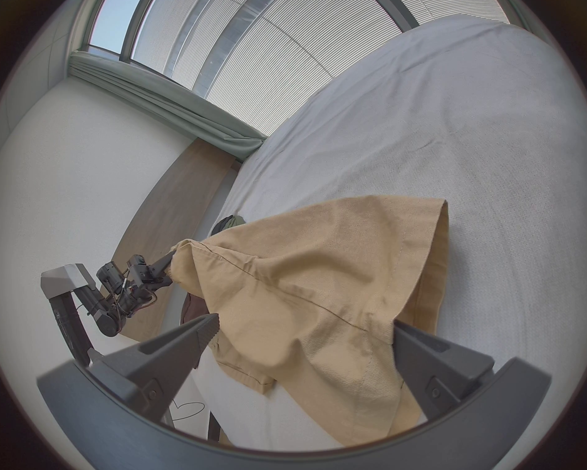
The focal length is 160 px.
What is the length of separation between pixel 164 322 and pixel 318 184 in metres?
1.022

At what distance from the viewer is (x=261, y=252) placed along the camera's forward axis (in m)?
0.218

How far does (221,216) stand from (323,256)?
89.9 cm

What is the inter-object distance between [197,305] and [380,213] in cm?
54.4

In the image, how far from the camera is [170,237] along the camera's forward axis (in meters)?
0.822

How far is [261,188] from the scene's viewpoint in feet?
1.771

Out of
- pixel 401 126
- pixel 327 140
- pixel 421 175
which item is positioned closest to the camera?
pixel 421 175

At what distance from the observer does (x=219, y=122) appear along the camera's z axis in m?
1.003

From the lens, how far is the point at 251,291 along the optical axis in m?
0.182

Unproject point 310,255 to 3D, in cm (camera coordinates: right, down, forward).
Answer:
(1.5, 1.8, 13.7)

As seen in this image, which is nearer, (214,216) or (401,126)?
(401,126)

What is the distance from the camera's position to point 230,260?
0.216 metres

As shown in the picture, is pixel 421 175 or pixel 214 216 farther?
pixel 214 216

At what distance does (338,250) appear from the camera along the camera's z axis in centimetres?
12.5

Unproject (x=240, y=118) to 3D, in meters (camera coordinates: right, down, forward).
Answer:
(-0.418, -0.925, 1.068)

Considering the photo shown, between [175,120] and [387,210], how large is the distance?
154.8 centimetres

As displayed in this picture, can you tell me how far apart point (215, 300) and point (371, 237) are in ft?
0.666

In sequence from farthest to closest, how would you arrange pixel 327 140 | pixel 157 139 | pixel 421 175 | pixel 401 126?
pixel 157 139, pixel 327 140, pixel 401 126, pixel 421 175

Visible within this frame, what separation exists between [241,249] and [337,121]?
383 mm

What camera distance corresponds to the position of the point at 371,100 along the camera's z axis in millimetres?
272

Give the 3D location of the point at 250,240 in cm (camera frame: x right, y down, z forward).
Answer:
(-6.3, 0.7, 23.0)

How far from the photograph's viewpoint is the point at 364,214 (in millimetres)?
128

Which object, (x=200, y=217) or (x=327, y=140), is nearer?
(x=327, y=140)
